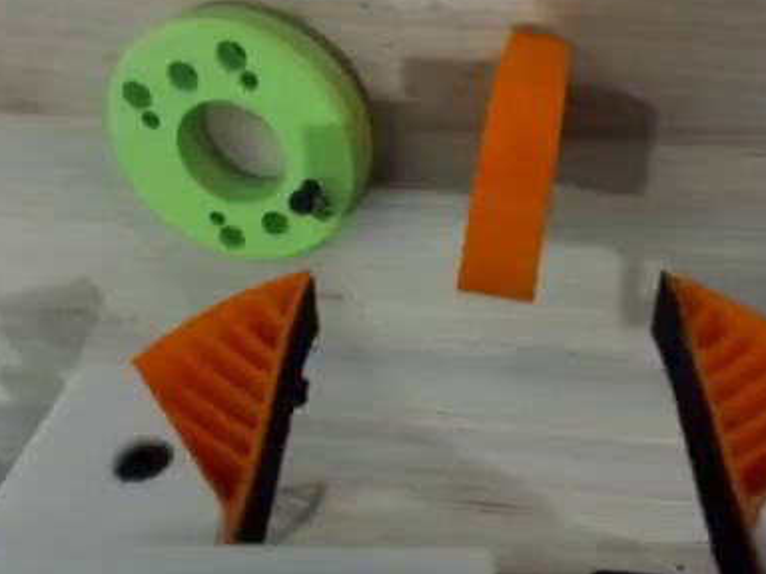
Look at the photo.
[request] Jaw opening for the green disc at pixel column 226, row 54, in cm?
[reply] 8.8
[request] What's the camera's distance to the green disc at pixel column 226, row 54, in cm?
[reply] 23.4
